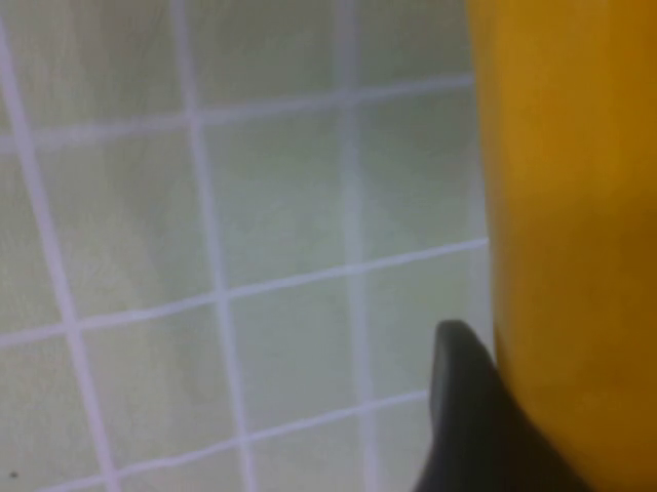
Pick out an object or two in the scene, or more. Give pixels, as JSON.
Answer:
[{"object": "banana", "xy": [570, 205]}]

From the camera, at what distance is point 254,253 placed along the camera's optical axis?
0.172 meters

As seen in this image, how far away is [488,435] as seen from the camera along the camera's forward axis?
8.0 centimetres

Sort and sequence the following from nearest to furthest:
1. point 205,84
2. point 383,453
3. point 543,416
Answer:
point 543,416, point 205,84, point 383,453

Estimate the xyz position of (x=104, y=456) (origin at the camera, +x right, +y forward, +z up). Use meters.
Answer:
(-0.064, 0.182, -0.057)

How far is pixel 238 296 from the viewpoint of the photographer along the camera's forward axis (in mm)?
175

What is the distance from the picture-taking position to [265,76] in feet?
0.510

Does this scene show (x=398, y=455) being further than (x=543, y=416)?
Yes

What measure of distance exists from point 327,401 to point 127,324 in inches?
2.59

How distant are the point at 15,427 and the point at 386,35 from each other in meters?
0.145

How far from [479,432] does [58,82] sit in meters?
0.121

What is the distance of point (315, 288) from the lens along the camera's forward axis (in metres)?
0.180

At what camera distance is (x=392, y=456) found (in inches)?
8.26

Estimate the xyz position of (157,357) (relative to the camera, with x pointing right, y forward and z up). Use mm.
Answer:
(-47, 175, -28)

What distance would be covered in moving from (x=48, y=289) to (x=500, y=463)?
0.128 meters

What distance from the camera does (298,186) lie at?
0.168 m

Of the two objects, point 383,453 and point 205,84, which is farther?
point 383,453

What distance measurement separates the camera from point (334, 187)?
0.171m
